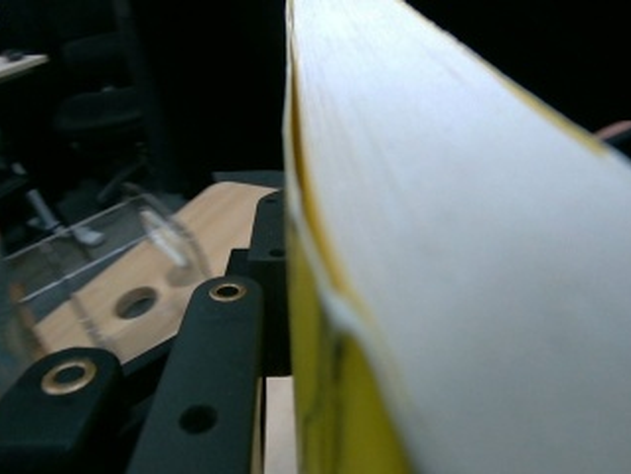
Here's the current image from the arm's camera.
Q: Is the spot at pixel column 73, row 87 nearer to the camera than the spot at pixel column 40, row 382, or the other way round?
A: the spot at pixel column 40, row 382
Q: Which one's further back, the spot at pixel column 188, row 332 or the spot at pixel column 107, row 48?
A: the spot at pixel column 107, row 48
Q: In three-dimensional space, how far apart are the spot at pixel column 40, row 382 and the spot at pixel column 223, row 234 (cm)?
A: around 49 cm
